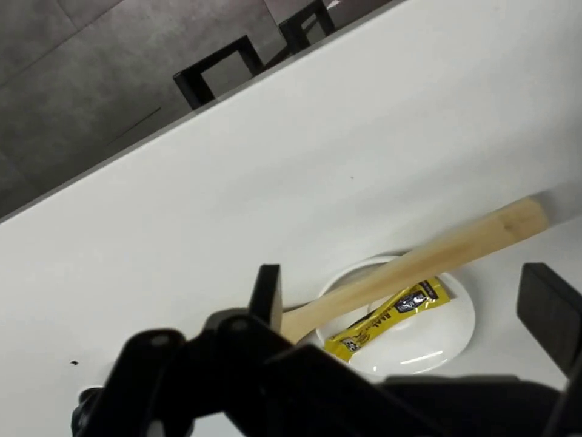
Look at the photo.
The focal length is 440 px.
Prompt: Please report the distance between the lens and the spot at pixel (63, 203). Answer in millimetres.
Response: 356mm

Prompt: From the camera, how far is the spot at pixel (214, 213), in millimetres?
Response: 334mm

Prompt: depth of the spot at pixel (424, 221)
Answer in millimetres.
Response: 305mm

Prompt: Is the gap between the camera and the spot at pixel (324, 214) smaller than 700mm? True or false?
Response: True

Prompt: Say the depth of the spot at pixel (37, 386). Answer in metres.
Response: 0.492m

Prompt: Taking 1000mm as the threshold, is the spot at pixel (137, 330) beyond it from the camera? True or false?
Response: False

